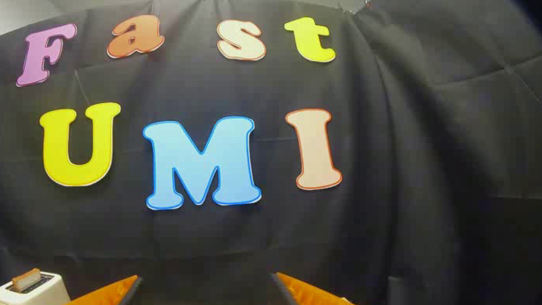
Relative to the camera, is the spot at pixel (372, 237) nearer than the spot at pixel (106, 210)?
Answer:
no
Is the spot at pixel (136, 102) or the spot at pixel (336, 155) the nearer one?
Answer:
the spot at pixel (136, 102)
What distance is the spot at pixel (197, 29) from the camera at? Roughly is fine.
Answer:
0.80 m
How far into the scene is the spot at pixel (290, 181), counting from the camera? Roughly is fine.
Answer:
0.78 m
Camera-to-spot at pixel (170, 26) range? Roughly is fine.
Answer:
0.78 m
How much distance lies between the spot at pixel (336, 155) and the spot at pixel (197, 29), point to point? Roughly is fine.
Answer:
0.69 m
